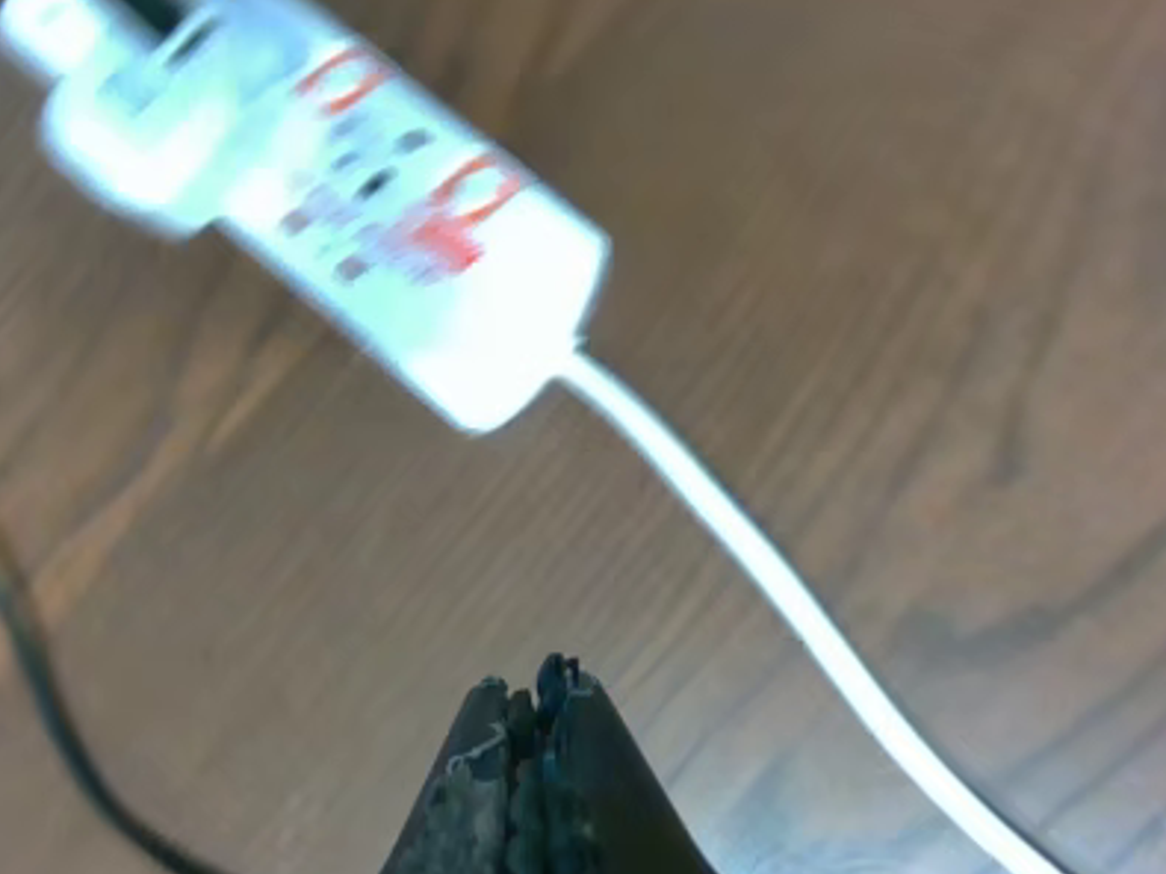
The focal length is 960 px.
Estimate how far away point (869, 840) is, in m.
0.26
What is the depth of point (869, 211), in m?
0.28
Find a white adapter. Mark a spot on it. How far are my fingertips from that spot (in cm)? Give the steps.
Where the fingertips would meet: pixel (508, 762), depth ~ 9.5 cm
White adapter: pixel (234, 119), depth ~ 25.6 cm
Forward = object depth - fingertip depth = 25.6 - 9.5 = 16.1 cm
Right of the fingertips ~ -7.4 cm
Down from the fingertips ~ -11.3 cm
Total distance = sqrt(forward**2 + right**2 + down**2) = sqrt(16.1**2 + (-7.4)**2 + (-11.3)**2) = 21.0 cm
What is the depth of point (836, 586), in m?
0.27
